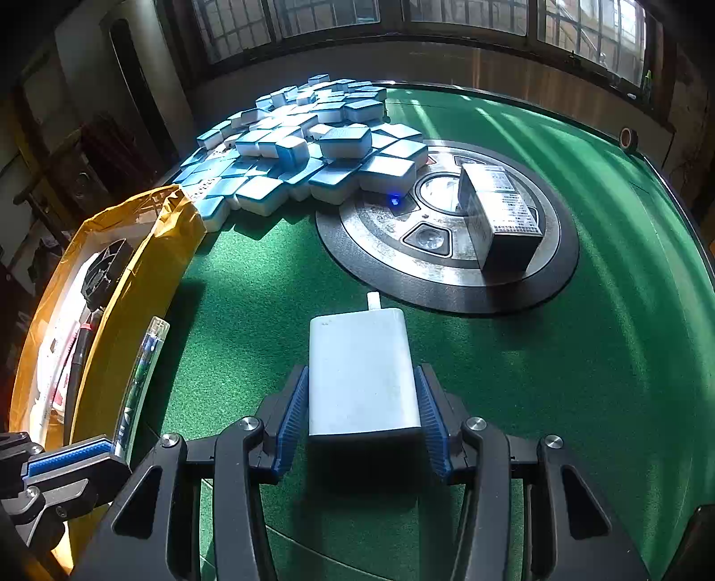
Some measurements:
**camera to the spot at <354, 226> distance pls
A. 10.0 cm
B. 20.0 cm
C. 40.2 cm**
B. 20.0 cm

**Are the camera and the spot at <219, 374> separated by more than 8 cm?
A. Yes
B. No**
A. Yes

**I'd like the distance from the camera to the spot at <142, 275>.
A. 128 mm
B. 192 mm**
A. 128 mm

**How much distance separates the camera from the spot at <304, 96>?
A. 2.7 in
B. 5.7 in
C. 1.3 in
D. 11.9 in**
D. 11.9 in

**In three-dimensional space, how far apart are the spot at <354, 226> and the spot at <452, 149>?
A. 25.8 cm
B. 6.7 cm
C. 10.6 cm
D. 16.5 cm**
D. 16.5 cm

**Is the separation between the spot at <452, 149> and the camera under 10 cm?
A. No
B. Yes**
A. No

